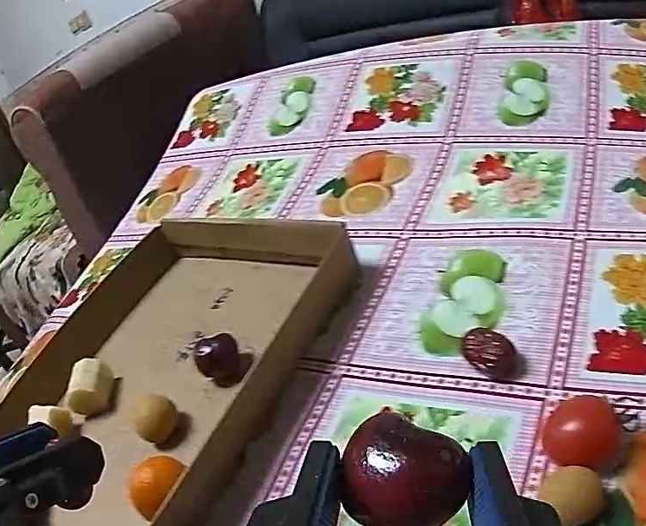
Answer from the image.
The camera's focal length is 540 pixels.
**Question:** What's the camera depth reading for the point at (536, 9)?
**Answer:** about 113.7 centimeters

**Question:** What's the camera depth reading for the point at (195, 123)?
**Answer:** about 63.7 centimeters

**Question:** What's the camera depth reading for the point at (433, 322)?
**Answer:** about 30.5 centimeters

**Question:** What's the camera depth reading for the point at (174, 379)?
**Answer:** about 34.2 centimeters

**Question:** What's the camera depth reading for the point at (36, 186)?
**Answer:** about 228.9 centimeters

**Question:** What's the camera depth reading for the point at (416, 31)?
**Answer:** about 142.2 centimeters

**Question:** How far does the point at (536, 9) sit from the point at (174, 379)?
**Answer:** about 122.5 centimeters

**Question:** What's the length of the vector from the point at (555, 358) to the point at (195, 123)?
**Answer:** about 52.5 centimeters

